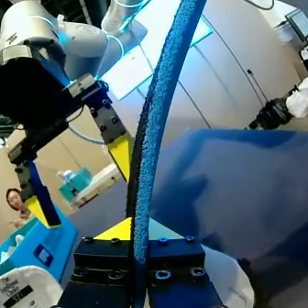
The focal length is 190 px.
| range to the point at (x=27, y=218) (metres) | 1.644 |
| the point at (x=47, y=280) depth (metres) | 0.125 |
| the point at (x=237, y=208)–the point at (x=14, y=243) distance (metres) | 0.819 |
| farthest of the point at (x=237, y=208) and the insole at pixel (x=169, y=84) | point at (x=237, y=208) |
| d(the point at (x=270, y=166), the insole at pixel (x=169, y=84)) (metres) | 0.328 |
